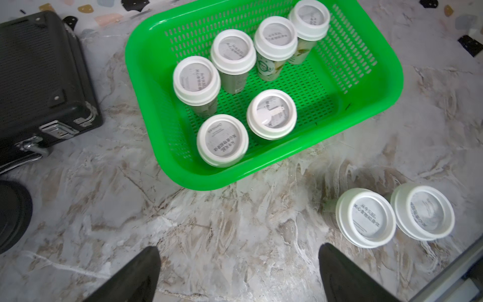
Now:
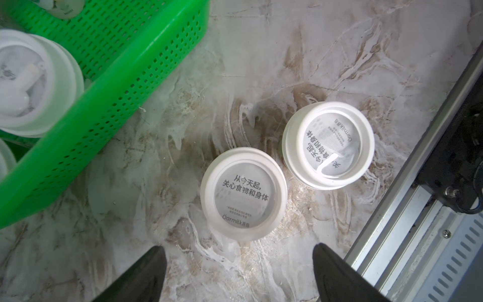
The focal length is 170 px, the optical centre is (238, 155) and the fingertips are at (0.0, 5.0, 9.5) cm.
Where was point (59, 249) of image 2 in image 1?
[207, 202]
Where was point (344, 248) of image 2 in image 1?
[402, 299]
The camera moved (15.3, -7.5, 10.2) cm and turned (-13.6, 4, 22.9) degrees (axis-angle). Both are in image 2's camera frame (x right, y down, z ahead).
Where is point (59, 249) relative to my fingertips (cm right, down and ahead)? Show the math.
Match in image 1: (207, 202)
Lens distortion: small
With the camera's turn undone = (207, 202) rotated by (13.6, -4, -22.9) degrees = (209, 172)
Disparity in x = 209 − 59 = 150 px
Pixels from centre = 209 − 238 = -29 px
Depth = (focal length × move right − pixels from centre × move ahead) ÷ disparity = (170 × 15.3 − (-29) × 10.2) ÷ 150 = (2601 − (-295.8)) ÷ 150 = 2896.8 ÷ 150 = 19.3 cm
Right of the camera ≈ -20.6 cm
Down from the camera ≈ 10.0 cm
From the fingertips = (right, down, depth) − fingertips = (-20.6, 10.0, 19.3) − (0.0, 5.0, 9.5) = (-20.6, 5.0, 9.8) cm
Would closing now pinch that exact spot? no
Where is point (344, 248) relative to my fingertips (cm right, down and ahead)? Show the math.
Match in image 1: (402, 299)
Lens distortion: small
With the camera's turn undone = (402, 299) rotated by (13.6, -4, -22.9) degrees = (393, 178)
Disparity in y = 178 − 248 = -70 px
Pixels from centre = 178 − 155 = 23 px
Depth = (focal length × move down − pixels from centre × move ahead) ÷ disparity = (170 × (-7.5) − 23 × 10.2) ÷ (-70) = (-1275 − 234.6) ÷ (-70) = -1509.6 ÷ (-70) = 21.6 cm
Right of the camera ≈ 13.5 cm
Down from the camera ≈ 10.9 cm
From the fingertips = (right, down, depth) − fingertips = (13.5, 10.9, 21.6) − (0.0, 5.0, 9.5) = (13.5, 5.9, 12.1) cm
Would closing now pinch that exact spot? no
